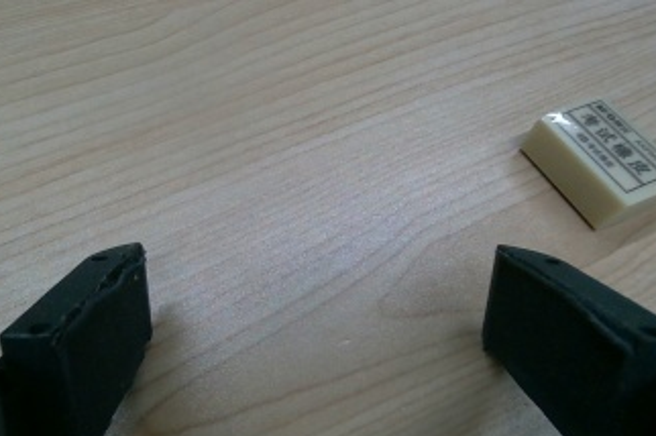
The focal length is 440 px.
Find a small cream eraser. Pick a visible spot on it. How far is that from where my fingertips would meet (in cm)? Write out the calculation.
Where the fingertips would meet: pixel (310, 274), depth: about 11.4 cm
Small cream eraser: pixel (610, 170), depth: about 10.8 cm
Ahead = object depth - fingertip depth = 10.8 - 11.4 = -0.6 cm
Right of the fingertips: about 7.4 cm
Down from the fingertips: about -2.6 cm
Distance = sqrt(ahead^2 + right^2 + down^2) = sqrt((-0.6)^2 + 7.4^2 + (-2.6)^2) = 7.9 cm
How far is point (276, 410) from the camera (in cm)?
9.5
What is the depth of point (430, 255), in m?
0.11
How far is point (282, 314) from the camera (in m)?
0.10
